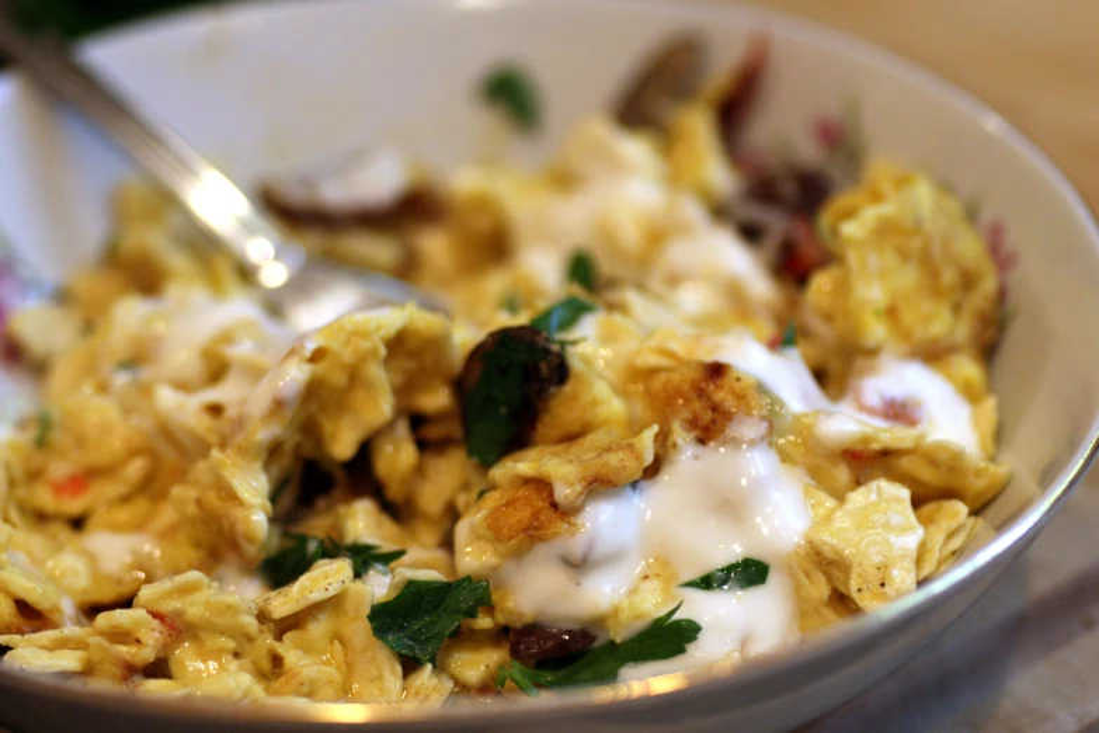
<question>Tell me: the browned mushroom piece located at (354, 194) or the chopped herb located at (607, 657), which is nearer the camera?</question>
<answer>the chopped herb</answer>
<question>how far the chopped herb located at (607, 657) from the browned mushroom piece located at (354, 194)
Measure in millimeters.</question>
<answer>around 121 millimeters</answer>
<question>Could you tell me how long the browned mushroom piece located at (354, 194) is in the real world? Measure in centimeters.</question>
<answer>around 3.1 centimeters</answer>
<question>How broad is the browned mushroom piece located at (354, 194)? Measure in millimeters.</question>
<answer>around 13 millimeters</answer>
